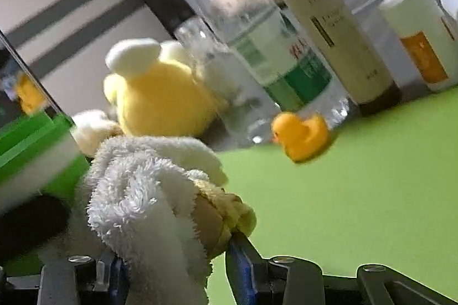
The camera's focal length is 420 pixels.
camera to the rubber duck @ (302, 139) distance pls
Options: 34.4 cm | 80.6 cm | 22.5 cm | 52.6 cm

34.4 cm

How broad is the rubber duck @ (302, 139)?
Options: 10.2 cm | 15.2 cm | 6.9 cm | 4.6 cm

4.6 cm

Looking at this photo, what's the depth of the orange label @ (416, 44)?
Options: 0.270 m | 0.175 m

0.270 m

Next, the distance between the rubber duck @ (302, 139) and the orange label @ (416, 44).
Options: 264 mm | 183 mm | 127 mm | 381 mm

127 mm

